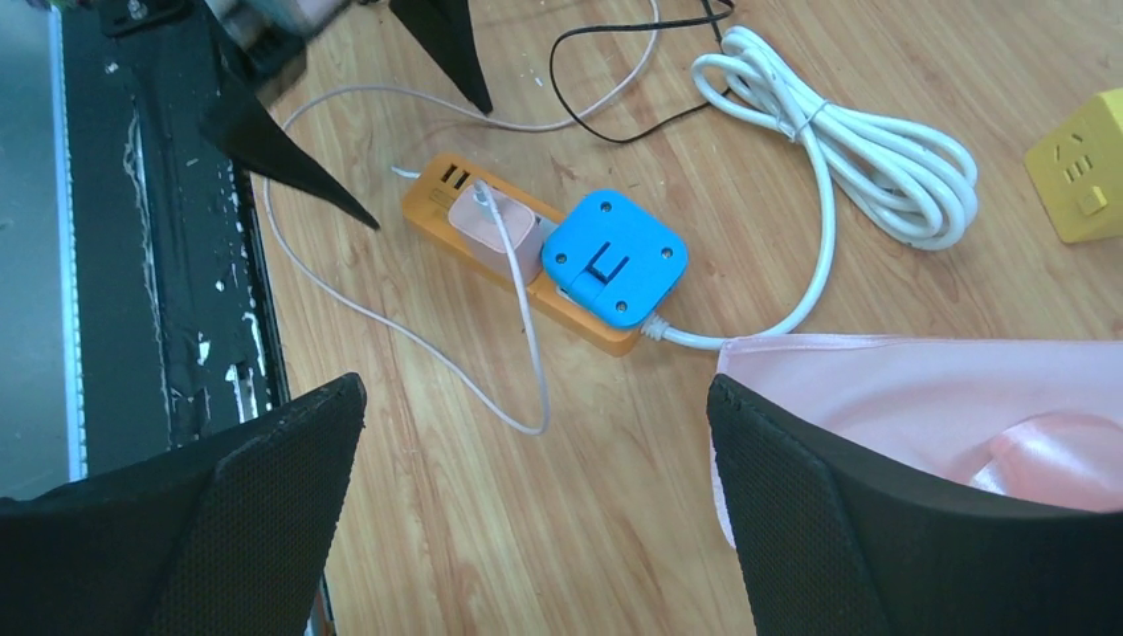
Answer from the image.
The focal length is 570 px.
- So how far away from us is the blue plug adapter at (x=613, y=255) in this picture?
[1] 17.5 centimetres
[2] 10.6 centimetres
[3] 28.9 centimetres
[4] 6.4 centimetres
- 3
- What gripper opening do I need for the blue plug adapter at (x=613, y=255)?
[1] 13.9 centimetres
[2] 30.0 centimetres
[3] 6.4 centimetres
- 3
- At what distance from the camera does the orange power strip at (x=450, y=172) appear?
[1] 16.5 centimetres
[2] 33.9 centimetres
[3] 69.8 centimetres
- 2
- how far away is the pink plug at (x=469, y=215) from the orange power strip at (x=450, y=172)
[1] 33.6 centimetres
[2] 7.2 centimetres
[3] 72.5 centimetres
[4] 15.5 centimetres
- 2
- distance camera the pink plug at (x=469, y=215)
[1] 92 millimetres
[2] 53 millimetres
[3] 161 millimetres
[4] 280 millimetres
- 4
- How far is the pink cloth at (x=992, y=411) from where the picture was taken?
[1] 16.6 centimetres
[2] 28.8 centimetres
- 2
